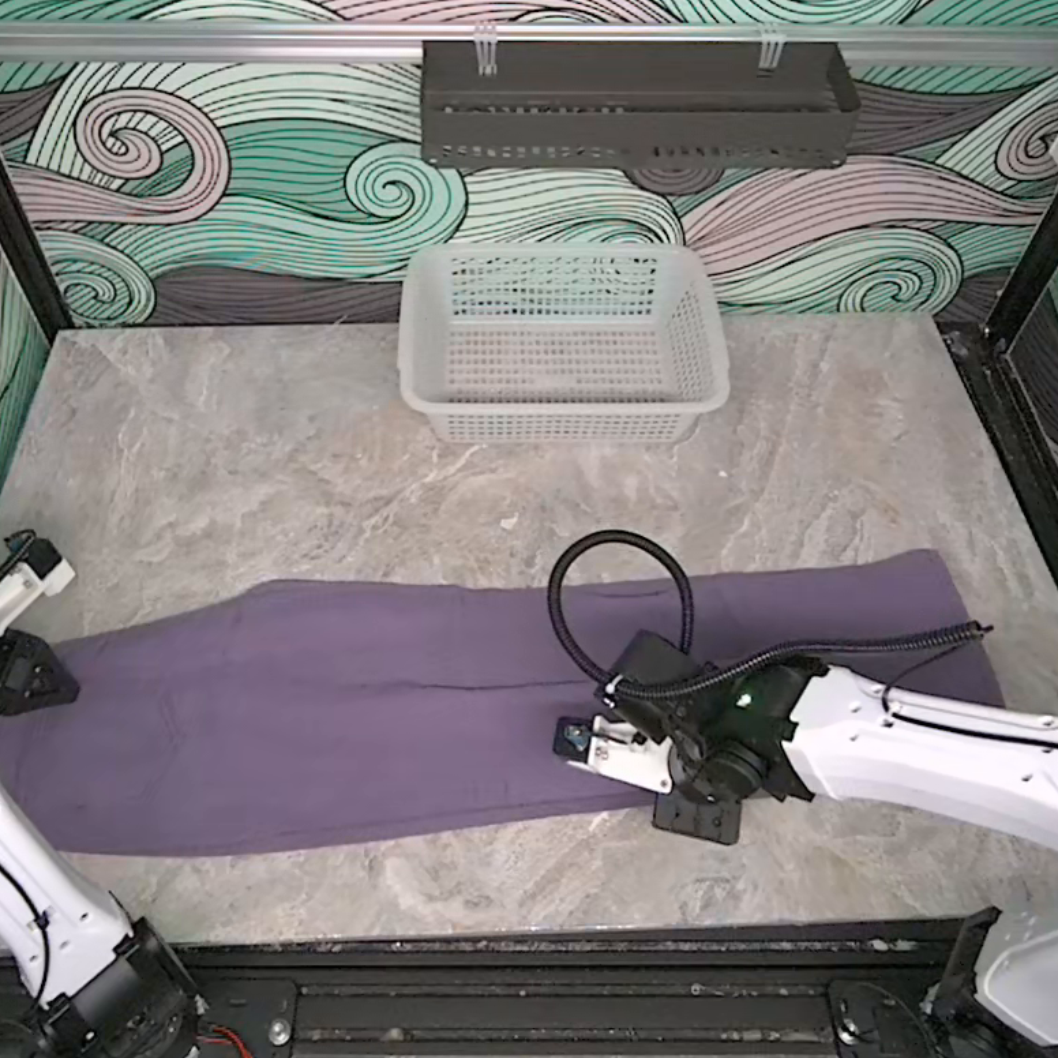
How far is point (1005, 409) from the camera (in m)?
1.207
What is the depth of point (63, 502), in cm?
107.7
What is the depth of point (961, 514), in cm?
106.3
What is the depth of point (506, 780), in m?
0.871
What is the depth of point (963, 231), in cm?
117.4
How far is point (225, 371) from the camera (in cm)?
119.8
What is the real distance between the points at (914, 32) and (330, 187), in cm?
62.8
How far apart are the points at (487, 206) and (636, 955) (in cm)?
76.7
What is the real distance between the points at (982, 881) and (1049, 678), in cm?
22.2
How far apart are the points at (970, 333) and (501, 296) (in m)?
0.606
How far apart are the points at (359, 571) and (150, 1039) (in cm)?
43.8
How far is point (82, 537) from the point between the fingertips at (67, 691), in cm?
18.1
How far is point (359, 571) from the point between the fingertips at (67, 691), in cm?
29.2
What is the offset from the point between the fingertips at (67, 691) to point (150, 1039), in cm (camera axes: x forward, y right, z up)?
-23.0, 15.5, -17.6
